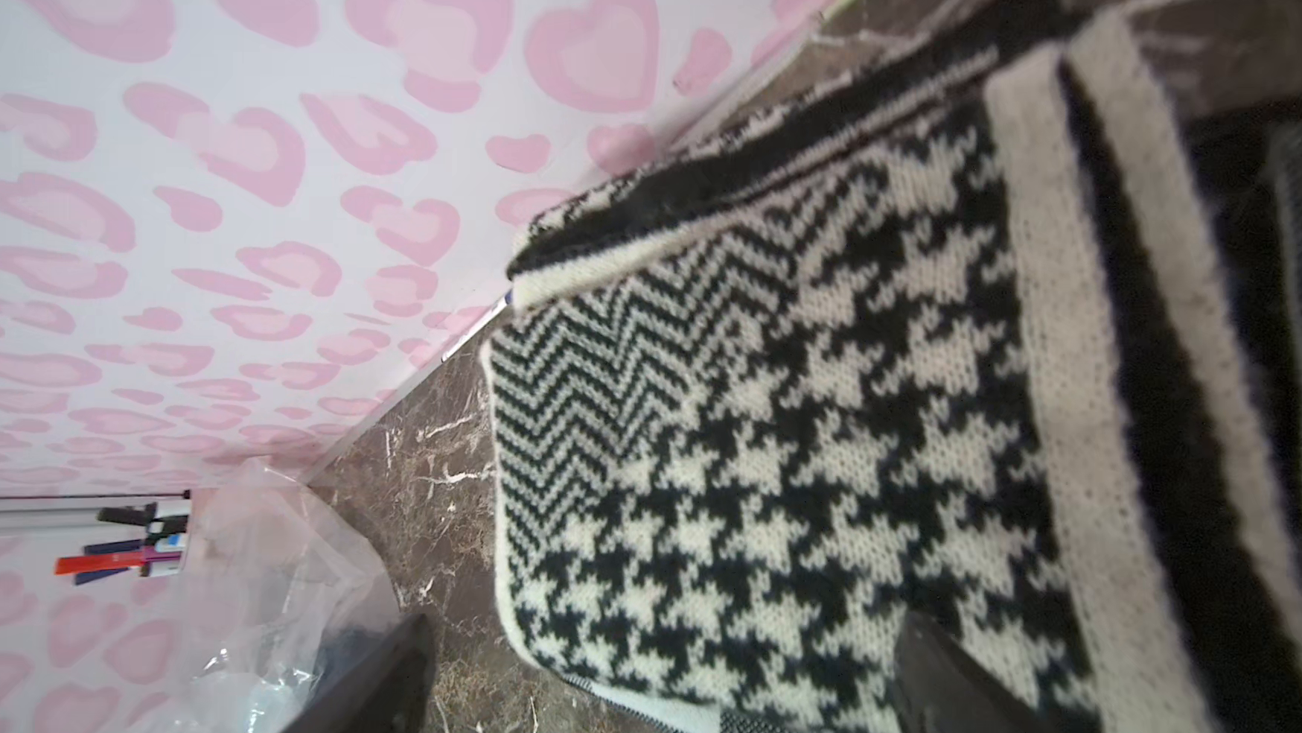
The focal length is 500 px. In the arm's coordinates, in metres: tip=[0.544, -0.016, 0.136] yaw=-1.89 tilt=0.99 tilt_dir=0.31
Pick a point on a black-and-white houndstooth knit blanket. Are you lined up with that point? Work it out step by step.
Black-and-white houndstooth knit blanket: at (867, 367)
Going straight down, the gripper lands at: (809, 604)
Gap right in the image ≈ 0.025 m
Gap up in the image ≈ 0.058 m
Image right, in the arm's axes = (cos(yaw), sin(yaw)) = (cos(-1.89), sin(-1.89)) = (-0.314, -0.949)
Image up, in the arm's axes = (-sin(yaw), cos(yaw)) = (0.949, -0.314)
Move = gap right × image right + gap up × image up = 0.025 × (-0.314, -0.949) + 0.058 × (0.949, -0.314) = (0.047, -0.042) m
Target = tip + move = (0.544, -0.016) + (0.047, -0.042) = (0.591, -0.058) m
Length of the move = √(0.047² + (-0.042)²) = 0.063 m
Lined up (within 0.02 m)? 0.063 ≥ 0.02, so no
